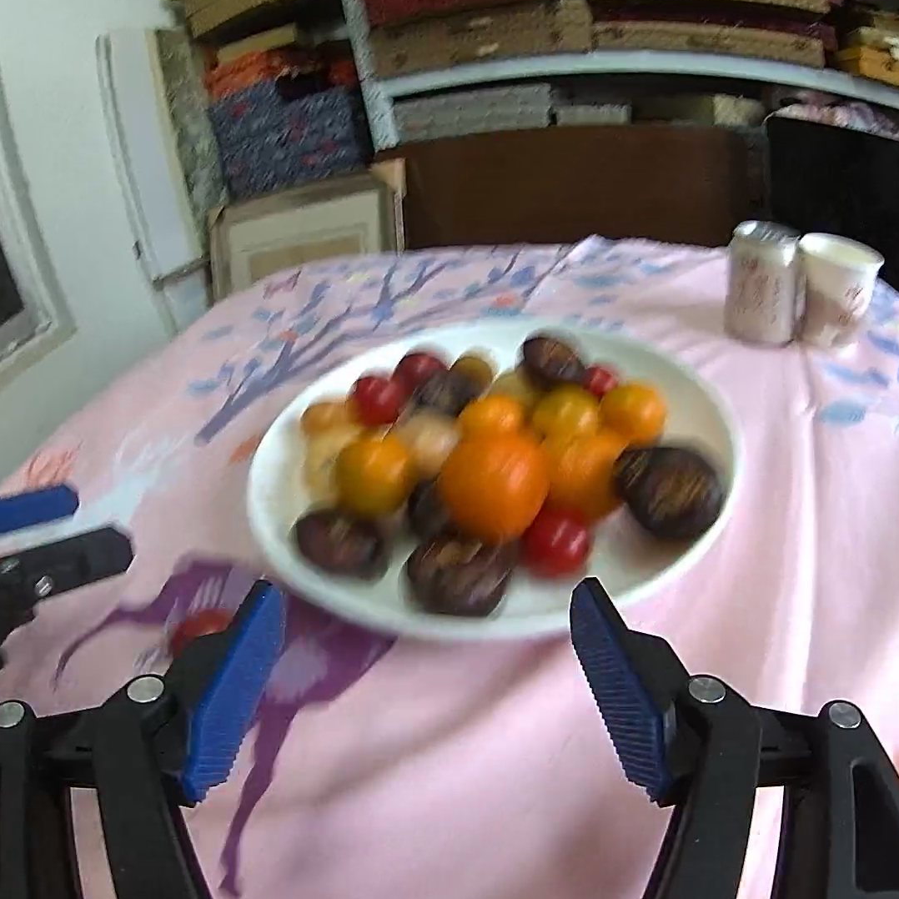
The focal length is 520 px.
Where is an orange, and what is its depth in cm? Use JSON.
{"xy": [493, 479], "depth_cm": 19.3}
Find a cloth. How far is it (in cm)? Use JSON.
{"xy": [419, 807], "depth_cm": 15.0}
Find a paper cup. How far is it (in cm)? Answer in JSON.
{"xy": [841, 269], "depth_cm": 27.3}
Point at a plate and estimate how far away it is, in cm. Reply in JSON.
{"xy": [632, 566], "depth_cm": 20.0}
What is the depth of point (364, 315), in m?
0.520
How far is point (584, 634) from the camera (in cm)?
10.7
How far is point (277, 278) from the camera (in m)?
0.721
